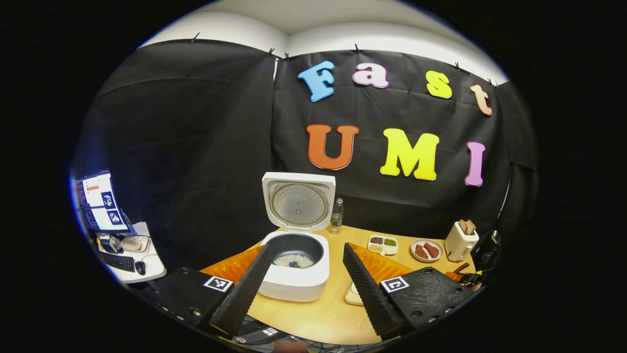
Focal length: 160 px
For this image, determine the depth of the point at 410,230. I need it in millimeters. 742
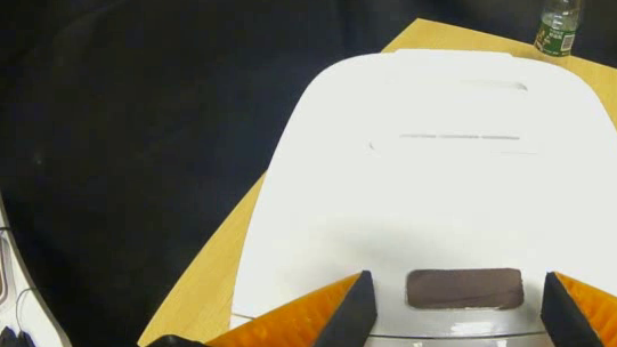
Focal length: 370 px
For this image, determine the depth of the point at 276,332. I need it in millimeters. 120
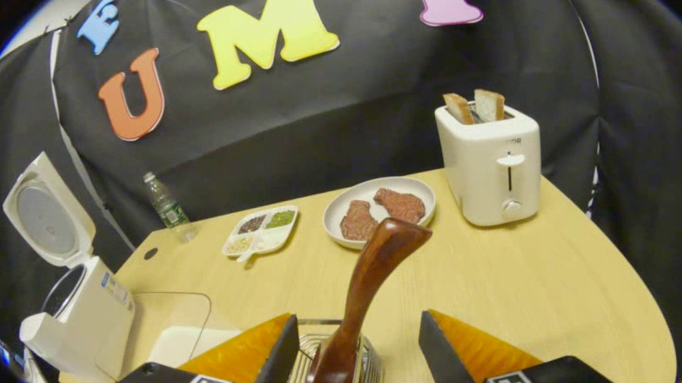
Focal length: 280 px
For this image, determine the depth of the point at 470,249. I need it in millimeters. 333
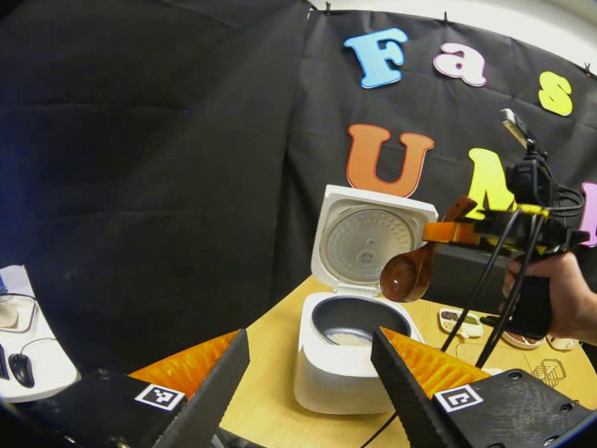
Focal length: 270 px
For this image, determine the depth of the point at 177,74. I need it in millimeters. 555
